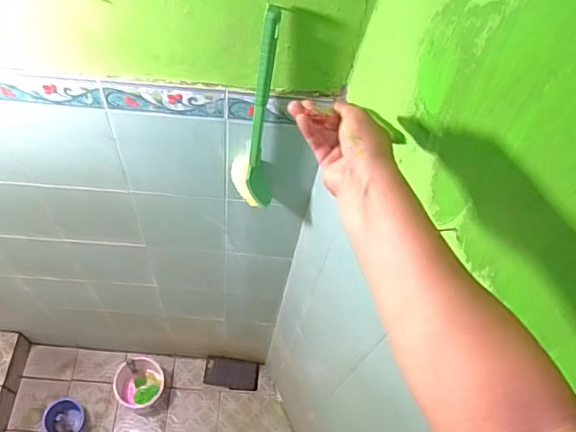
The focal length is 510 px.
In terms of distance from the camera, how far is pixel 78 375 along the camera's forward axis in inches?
83.79

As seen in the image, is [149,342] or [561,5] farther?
[149,342]

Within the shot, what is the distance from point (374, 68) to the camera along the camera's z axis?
76.0 centimetres

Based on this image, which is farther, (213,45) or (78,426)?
(78,426)

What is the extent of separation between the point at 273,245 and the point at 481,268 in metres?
0.688

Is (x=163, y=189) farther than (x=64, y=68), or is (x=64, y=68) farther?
(x=163, y=189)

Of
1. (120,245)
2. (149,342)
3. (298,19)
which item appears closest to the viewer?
(298,19)

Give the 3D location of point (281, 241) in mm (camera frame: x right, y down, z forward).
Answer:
(-17, 61, 1252)

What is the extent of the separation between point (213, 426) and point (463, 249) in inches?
69.02

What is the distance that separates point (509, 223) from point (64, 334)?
1928mm

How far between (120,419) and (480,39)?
2.058 m

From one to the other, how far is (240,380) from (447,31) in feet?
6.156

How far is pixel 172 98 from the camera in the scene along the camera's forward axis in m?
0.839

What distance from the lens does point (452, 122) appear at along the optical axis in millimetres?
616

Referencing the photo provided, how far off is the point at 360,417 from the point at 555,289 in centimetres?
87.6

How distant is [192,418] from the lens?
2.124 meters

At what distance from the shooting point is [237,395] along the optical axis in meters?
2.184

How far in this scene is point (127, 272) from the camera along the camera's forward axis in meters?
1.477

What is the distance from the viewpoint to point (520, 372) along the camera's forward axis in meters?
0.344

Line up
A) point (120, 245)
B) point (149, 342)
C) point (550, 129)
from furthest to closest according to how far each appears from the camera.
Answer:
point (149, 342), point (120, 245), point (550, 129)

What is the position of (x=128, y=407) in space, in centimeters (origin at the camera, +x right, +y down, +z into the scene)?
(-66.4, 79.6, 209.9)

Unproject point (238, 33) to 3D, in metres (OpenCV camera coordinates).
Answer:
(-0.072, -0.262, 0.735)

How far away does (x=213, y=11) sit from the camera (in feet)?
2.304
